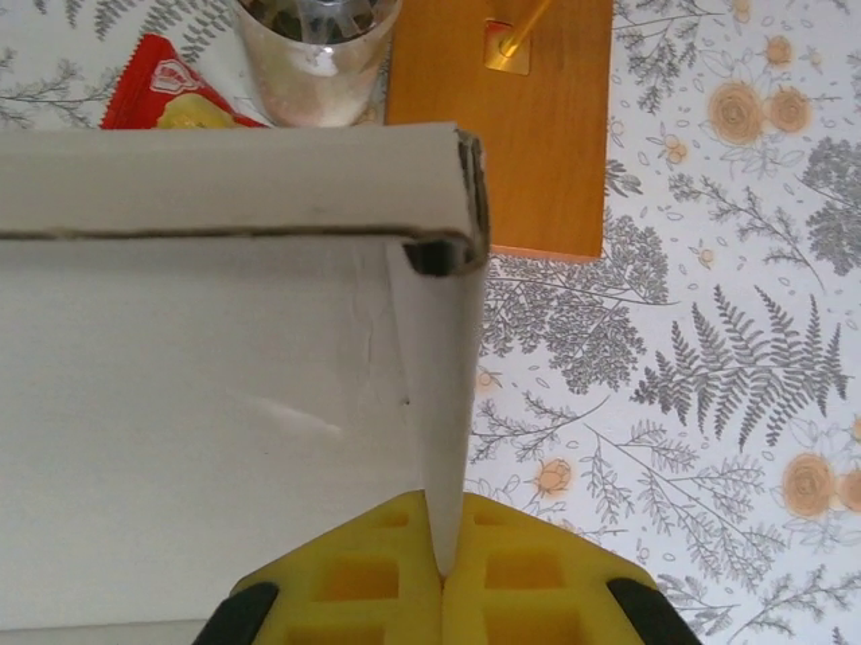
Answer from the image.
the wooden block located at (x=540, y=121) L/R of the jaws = right
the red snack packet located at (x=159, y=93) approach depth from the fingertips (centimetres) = 17.6
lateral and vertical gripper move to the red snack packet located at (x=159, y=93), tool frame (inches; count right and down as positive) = (-4.7, -2.6)
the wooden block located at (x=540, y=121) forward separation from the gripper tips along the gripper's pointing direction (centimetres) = 22.4
